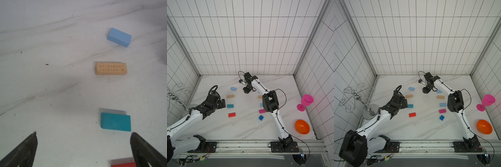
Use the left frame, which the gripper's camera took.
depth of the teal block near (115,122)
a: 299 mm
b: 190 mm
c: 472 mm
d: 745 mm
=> b: 190 mm
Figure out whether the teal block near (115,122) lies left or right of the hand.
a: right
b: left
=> a: right
